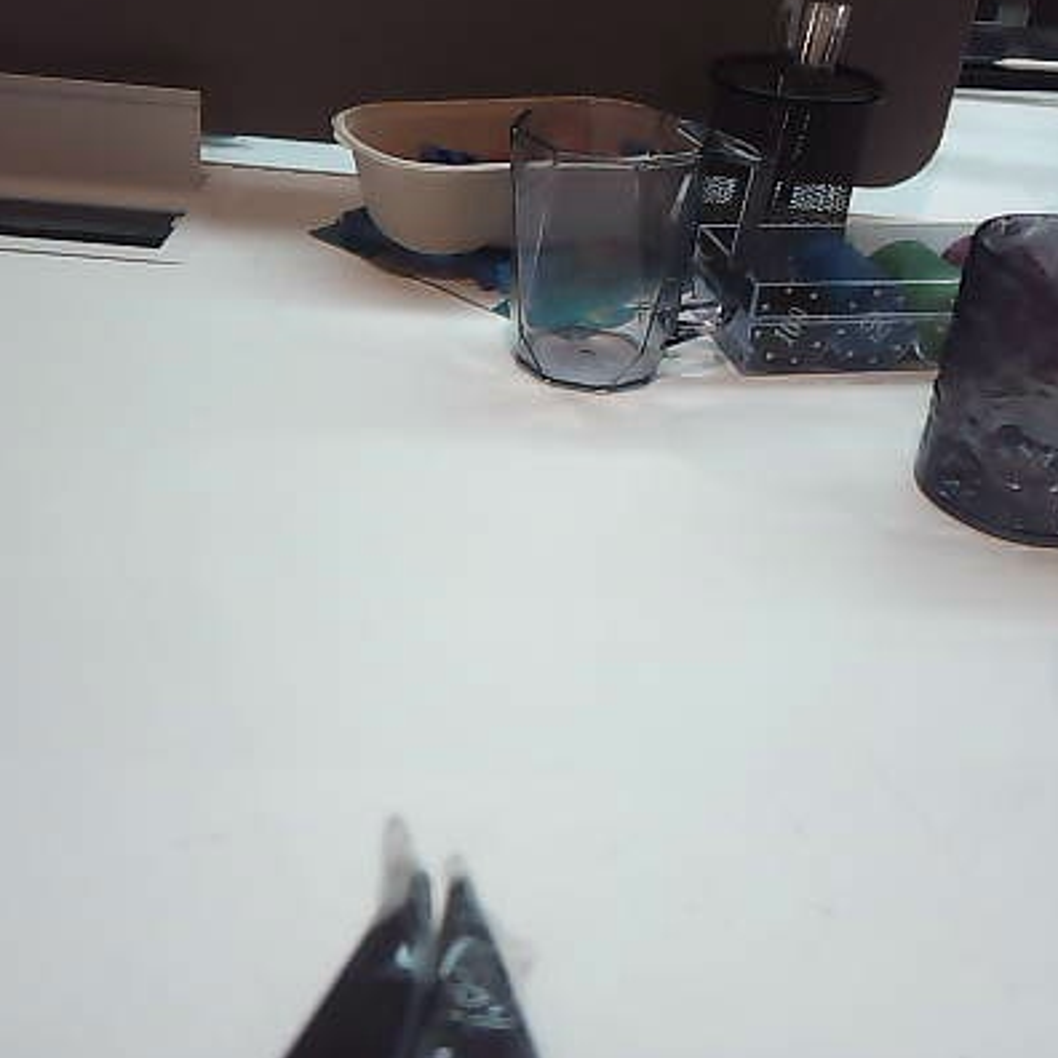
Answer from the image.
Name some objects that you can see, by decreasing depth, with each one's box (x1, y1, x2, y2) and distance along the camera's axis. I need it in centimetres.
1. black mesh pen holder: [700, 53, 882, 270], 58.3 cm
2. beige plastic bowl: [331, 96, 612, 254], 56.3 cm
3. clear glass mug: [510, 99, 756, 390], 46.4 cm

